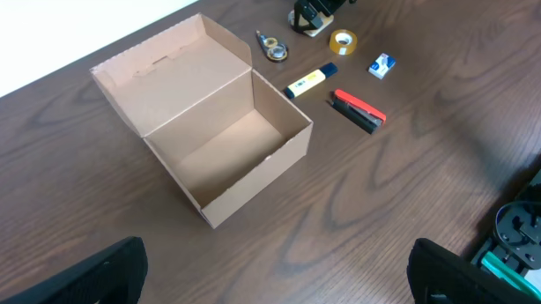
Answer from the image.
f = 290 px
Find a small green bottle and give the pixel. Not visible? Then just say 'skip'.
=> skip
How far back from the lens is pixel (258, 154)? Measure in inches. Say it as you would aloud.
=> nineteen inches
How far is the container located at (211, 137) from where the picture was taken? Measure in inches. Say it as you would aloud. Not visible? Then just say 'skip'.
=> twenty inches
